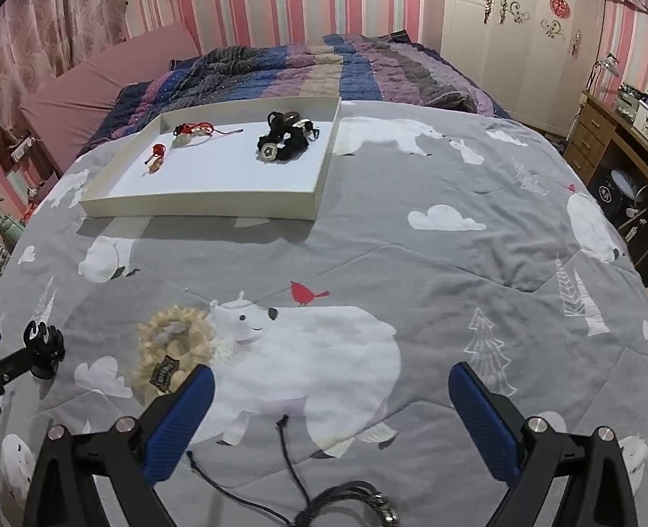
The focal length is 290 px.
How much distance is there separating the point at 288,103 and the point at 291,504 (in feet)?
1.550

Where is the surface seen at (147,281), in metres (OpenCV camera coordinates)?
(-0.167, 0.014, 0.234)

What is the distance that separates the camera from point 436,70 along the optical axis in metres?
1.247

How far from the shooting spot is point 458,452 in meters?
0.142

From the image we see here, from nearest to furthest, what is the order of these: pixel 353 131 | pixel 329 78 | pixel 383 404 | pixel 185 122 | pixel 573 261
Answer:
1. pixel 383 404
2. pixel 573 261
3. pixel 353 131
4. pixel 185 122
5. pixel 329 78

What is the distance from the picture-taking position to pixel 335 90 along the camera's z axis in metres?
1.001

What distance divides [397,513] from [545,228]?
1.030 feet

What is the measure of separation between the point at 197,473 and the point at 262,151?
1.100ft

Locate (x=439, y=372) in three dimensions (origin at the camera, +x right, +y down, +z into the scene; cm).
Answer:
(8.1, 7.5, 17.7)

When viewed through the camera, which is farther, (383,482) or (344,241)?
(344,241)

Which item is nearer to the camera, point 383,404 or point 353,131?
point 383,404

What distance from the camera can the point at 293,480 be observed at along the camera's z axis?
0.139 metres

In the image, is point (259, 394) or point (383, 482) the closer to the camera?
point (383, 482)

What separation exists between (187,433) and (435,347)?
0.169 meters

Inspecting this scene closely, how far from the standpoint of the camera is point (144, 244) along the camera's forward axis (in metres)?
0.263

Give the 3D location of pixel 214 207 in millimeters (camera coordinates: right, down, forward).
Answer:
(-107, -56, 264)

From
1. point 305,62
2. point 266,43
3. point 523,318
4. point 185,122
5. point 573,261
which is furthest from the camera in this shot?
point 266,43

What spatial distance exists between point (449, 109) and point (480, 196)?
90.1 cm

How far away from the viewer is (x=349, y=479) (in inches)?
5.45

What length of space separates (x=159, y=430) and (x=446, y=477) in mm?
169

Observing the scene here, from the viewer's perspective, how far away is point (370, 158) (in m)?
0.327

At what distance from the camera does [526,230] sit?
0.251 metres

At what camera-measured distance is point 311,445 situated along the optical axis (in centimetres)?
15.3
